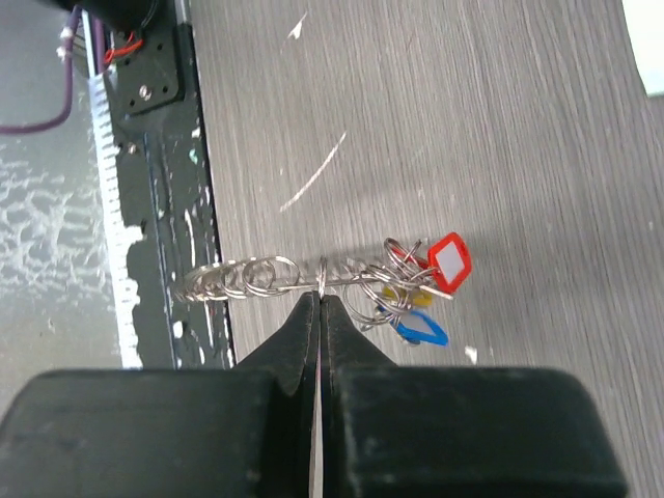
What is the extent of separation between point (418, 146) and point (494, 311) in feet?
0.409

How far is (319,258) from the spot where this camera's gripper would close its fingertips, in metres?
0.168

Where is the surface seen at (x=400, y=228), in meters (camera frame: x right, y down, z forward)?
(0.054, -0.018, 0.293)

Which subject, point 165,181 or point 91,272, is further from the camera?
point 91,272

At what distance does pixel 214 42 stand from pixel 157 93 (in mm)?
70

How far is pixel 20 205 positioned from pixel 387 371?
1.779 feet

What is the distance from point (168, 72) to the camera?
361 millimetres

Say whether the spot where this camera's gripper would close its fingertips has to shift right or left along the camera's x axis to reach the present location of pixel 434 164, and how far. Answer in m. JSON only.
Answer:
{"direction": "right", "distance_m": 0.078}

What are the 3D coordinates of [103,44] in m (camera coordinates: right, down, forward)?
(-0.224, -0.210, 0.404)

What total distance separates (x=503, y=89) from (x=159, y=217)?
0.301 m

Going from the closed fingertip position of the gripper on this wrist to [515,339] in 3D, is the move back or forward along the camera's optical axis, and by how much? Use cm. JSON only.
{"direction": "forward", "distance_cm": 11.6}

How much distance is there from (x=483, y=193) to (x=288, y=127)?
0.158 meters

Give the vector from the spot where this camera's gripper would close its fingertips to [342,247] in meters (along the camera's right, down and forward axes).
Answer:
(0.015, -0.023, 0.161)

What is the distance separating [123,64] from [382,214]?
0.944 feet

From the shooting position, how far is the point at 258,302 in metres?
0.337

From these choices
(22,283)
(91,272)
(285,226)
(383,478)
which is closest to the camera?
(383,478)

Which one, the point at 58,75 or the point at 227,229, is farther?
the point at 58,75

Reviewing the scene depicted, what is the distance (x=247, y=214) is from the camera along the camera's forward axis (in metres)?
0.341

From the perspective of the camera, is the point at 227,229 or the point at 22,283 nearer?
the point at 227,229

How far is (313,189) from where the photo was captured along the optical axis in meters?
0.319

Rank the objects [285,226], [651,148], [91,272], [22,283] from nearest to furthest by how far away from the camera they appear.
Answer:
1. [651,148]
2. [285,226]
3. [91,272]
4. [22,283]

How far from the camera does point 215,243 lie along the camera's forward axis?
0.354 meters

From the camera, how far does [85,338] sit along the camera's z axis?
411mm

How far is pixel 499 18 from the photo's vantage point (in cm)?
26.8

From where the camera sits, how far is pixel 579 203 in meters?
0.252

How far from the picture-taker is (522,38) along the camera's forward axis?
0.862ft

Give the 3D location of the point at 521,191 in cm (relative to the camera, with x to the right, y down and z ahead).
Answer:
(12.7, -4.1, 26.4)
